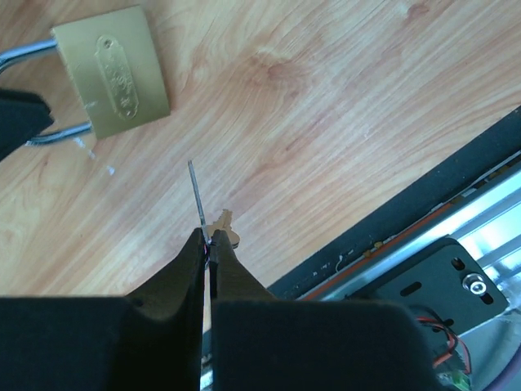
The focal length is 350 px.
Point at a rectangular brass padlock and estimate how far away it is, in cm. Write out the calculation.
Pixel: (105, 47)
Endpoints: (74, 84), (156, 56)
Size in the image = sqrt((156 - 74)^2 + (84 - 56)^2) = 87 px
Physical size: about 5.2 cm
Depth = focal length * physical size / size in the image = 350 * 5.2 / 87 = 20.9 cm
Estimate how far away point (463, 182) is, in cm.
24.4
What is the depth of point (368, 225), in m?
0.26
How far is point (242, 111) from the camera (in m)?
0.23
